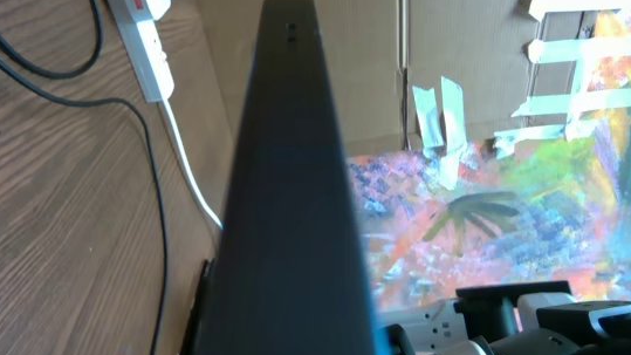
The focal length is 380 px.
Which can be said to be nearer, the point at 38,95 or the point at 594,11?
the point at 38,95

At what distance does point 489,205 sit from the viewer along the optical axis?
1132 mm

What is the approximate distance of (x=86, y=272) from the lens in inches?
12.80

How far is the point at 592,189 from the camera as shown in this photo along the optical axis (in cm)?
112.7

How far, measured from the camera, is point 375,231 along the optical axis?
114.8 cm

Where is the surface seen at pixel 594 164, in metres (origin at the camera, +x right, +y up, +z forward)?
(0.771, 0.036, 1.086)

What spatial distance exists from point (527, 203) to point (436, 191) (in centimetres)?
28.1

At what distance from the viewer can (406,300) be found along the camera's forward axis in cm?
131.0

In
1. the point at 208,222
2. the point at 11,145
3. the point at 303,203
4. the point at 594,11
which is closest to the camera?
the point at 303,203

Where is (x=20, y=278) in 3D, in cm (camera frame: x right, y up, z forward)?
(-20.5, -7.0, 25.3)

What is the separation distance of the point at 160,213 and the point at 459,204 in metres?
0.885

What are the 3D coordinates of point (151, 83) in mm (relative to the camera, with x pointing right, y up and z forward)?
(-209, 119, 472)

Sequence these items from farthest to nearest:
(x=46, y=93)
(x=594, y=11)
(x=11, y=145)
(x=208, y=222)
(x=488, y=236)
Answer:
(x=488, y=236) > (x=594, y=11) > (x=208, y=222) > (x=46, y=93) > (x=11, y=145)

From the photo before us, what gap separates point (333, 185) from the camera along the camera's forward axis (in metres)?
0.071

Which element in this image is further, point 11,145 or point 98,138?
point 98,138

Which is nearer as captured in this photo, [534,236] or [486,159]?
[486,159]

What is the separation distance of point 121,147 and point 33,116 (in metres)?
0.127

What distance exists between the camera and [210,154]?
2.420ft

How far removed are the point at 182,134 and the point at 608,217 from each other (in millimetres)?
1256

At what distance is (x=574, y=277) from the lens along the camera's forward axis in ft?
4.293

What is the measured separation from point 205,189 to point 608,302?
1.909 feet

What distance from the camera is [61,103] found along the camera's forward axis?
0.965 feet
